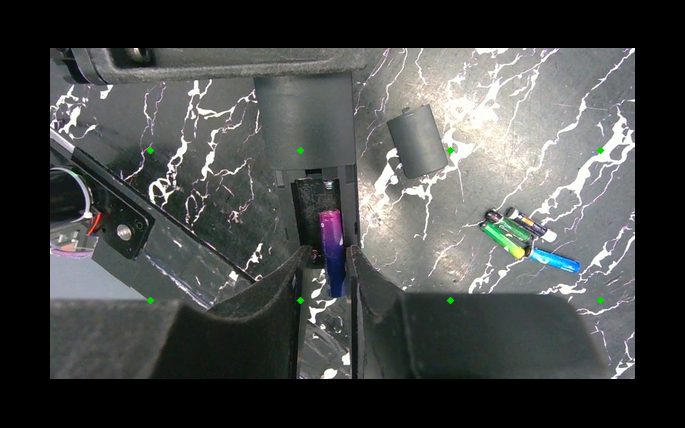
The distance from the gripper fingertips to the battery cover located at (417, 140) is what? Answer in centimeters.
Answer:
15.6 centimeters from the fingertips.
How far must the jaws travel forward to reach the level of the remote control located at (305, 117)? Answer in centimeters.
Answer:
Roughly 2.2 centimeters.
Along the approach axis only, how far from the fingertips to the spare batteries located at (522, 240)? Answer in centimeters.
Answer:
6.7 centimeters more.
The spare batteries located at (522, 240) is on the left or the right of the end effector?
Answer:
For the spare batteries located at (522, 240), it's right.
